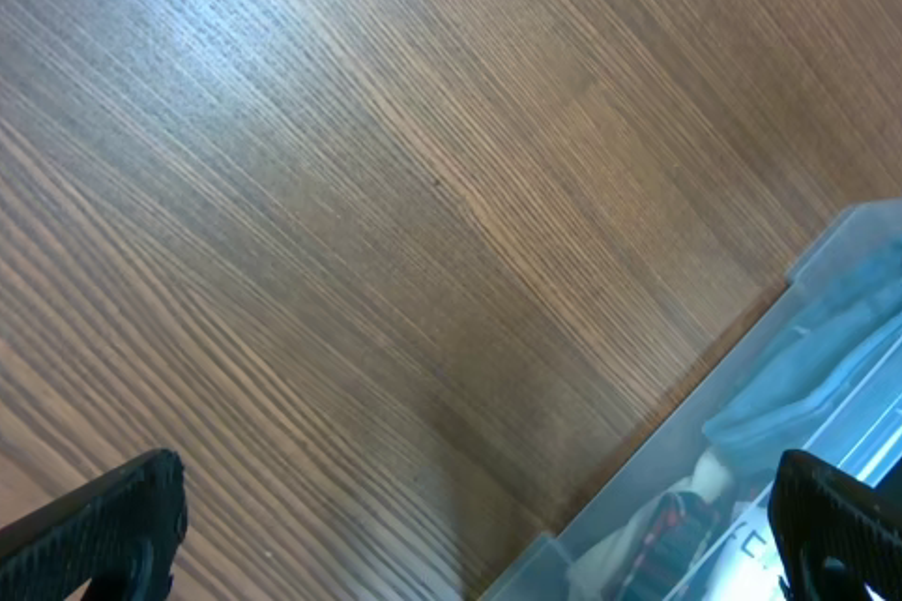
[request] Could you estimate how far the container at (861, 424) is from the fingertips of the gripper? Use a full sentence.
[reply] The separation between the fingertips and the container at (861, 424) measures 7.7 inches.
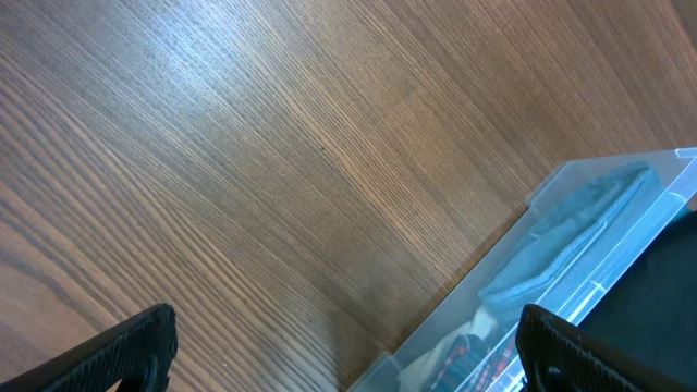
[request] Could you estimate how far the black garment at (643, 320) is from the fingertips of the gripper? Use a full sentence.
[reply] The separation between the fingertips and the black garment at (643, 320) measures 11.0 inches.
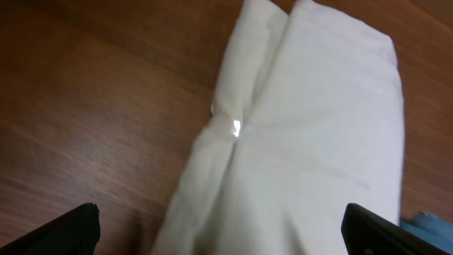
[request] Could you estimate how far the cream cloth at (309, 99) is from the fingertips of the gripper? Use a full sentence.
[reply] The separation between the fingertips and the cream cloth at (309, 99) measures 5.6 inches.
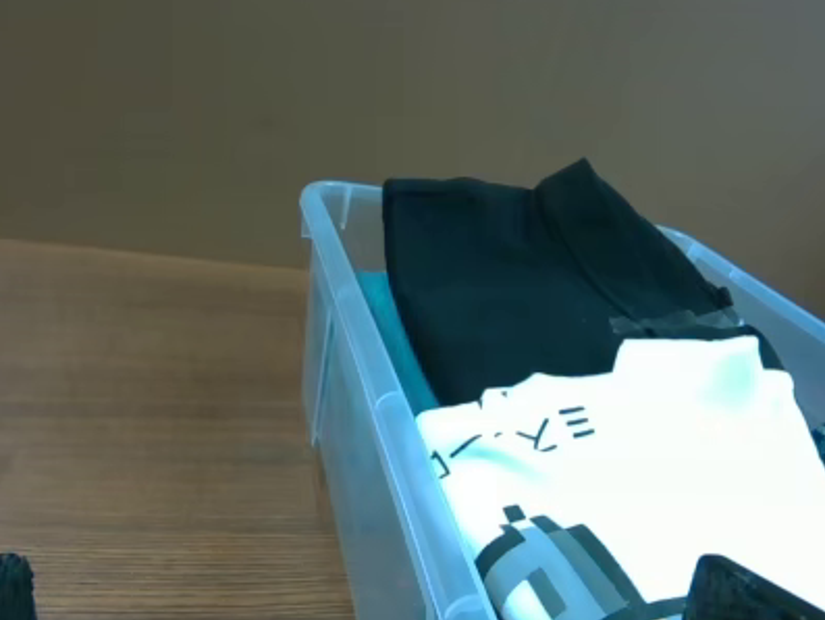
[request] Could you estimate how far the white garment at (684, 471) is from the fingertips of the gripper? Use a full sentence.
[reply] The separation between the fingertips and the white garment at (684, 471) measures 7.2 inches.
